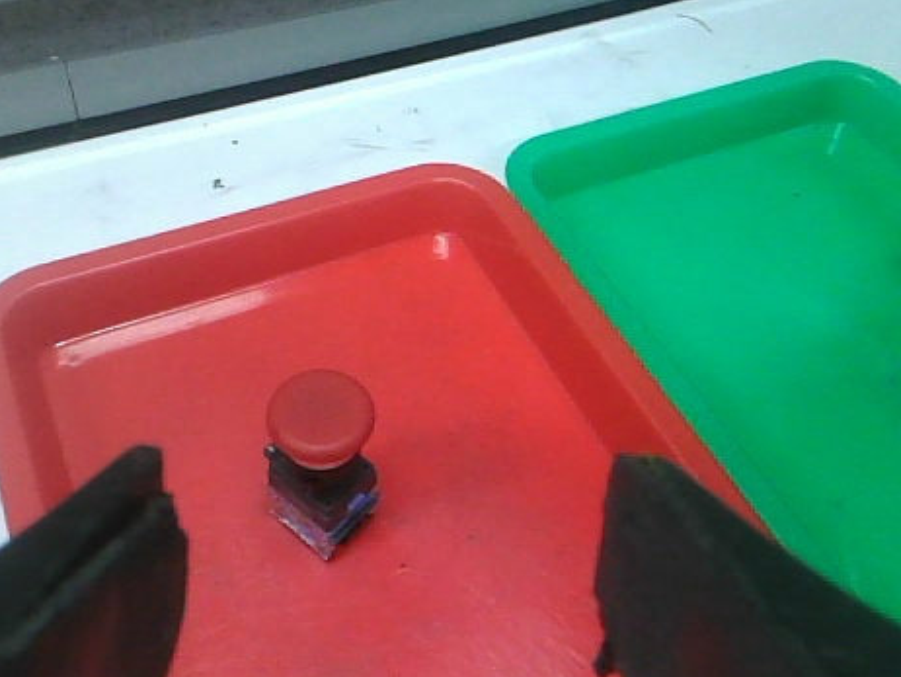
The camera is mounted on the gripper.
Between the green tray at (759, 225) and the red tray at (422, 658), the object deeper in the scene is the green tray.
The breadth of the red cap at (320, 414) is about 36 mm.
The estimated depth of the red cap at (320, 414) from the camera is 333 mm.
